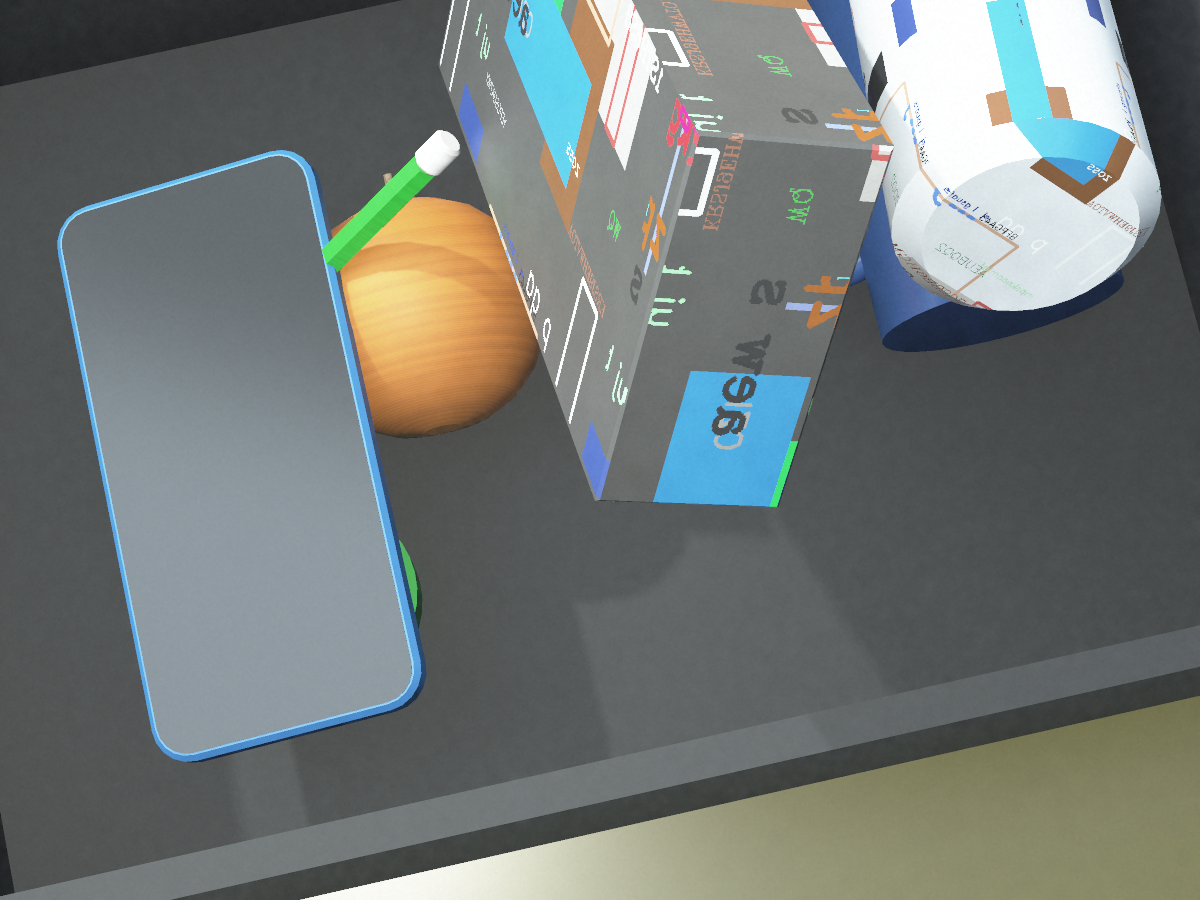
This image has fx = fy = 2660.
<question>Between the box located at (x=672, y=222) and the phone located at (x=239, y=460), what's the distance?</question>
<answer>8.1 inches.</answer>
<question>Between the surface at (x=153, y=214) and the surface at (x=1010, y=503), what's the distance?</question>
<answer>9.9 inches.</answer>
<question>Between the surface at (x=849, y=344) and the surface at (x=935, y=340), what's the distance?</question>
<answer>1.1 inches.</answer>
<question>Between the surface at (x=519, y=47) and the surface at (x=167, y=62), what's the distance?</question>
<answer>7.2 inches.</answer>
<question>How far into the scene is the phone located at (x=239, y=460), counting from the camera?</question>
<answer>27.3 inches.</answer>
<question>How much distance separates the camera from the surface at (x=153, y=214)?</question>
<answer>27.9 inches.</answer>
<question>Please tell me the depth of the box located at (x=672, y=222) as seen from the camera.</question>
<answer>20.7 inches.</answer>
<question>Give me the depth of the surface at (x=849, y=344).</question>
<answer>30.1 inches.</answer>
